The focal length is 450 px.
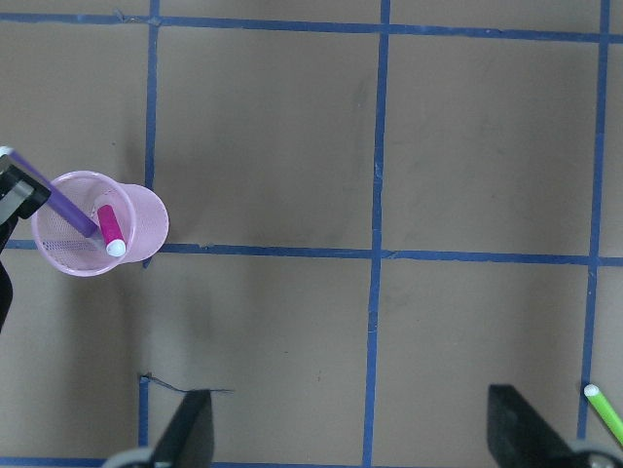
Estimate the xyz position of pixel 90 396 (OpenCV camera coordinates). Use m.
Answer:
(-0.244, 0.177, 0.493)

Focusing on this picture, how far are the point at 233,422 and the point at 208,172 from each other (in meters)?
0.274

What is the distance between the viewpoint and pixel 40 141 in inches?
18.94

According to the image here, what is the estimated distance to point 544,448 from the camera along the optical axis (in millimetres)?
110

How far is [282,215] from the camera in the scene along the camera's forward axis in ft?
1.599

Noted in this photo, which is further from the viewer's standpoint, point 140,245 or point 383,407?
point 383,407

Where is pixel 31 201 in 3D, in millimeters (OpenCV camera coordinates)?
(-173, -20, 278)

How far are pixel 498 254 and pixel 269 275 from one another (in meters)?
0.250

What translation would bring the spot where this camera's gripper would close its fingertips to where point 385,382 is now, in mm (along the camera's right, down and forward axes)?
(68, 105, 336)

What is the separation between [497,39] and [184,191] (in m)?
0.372

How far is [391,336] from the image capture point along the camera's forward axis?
494 mm

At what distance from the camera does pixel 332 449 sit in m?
0.499

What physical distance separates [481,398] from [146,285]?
38.6 centimetres

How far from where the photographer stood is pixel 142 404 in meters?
0.494

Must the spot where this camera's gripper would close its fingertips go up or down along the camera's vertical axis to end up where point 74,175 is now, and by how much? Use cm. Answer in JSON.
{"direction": "up", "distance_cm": 10.8}

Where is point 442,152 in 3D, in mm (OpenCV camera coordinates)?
(138, -87, 487)

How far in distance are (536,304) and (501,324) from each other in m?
0.044

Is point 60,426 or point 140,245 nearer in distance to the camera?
point 140,245

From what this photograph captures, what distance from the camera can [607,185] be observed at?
49.0 centimetres

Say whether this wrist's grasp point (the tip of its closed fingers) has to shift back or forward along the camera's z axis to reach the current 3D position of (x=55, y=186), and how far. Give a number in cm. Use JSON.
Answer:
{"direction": "forward", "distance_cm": 22.4}

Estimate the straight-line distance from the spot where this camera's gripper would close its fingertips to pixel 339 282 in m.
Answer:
0.331

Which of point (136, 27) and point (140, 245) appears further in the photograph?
point (136, 27)

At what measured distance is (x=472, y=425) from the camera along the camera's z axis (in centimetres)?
49.9

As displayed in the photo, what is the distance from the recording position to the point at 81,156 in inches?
18.99

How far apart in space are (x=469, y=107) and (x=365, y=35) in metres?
0.135
